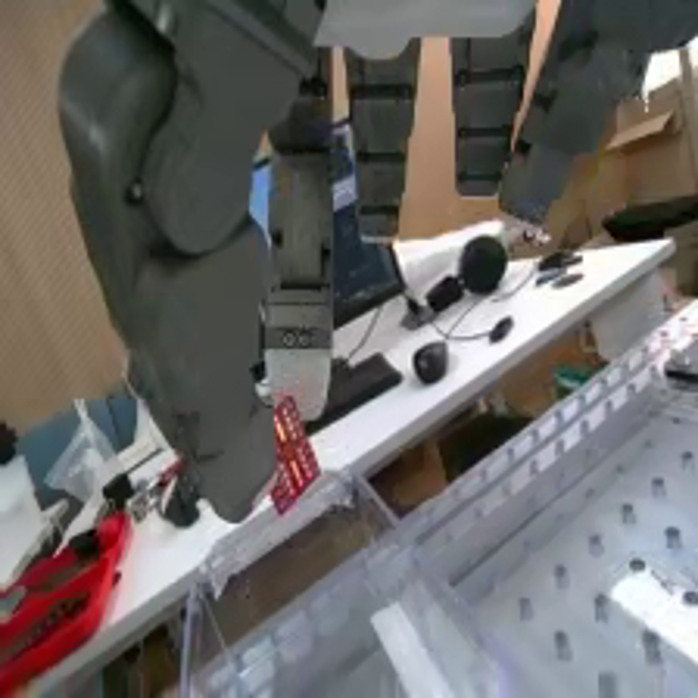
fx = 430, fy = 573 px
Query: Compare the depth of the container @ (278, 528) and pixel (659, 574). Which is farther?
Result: the container @ (278, 528)
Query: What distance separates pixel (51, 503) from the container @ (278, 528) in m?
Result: 2.391m
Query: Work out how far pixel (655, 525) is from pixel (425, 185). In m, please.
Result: 2.676m
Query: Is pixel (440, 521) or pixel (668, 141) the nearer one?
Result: pixel (440, 521)
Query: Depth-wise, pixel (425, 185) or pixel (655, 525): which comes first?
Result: pixel (655, 525)
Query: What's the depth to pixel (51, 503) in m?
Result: 2.100m
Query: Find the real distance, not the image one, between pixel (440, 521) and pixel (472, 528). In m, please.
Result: 0.026m
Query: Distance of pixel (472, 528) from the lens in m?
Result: 0.287m
